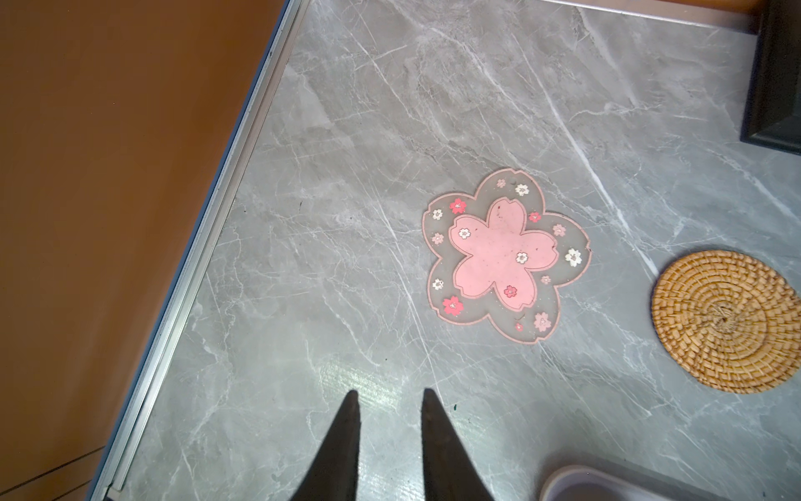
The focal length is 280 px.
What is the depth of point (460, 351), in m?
0.259
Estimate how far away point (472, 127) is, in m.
0.294
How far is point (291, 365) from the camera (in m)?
0.277
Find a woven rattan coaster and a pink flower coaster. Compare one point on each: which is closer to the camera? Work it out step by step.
Woven rattan coaster: pixel (724, 305), depth ≈ 23.5 cm
Pink flower coaster: pixel (513, 251), depth ≈ 26.6 cm
Compare the depths: 23.5 < 26.6
Closer: woven rattan coaster
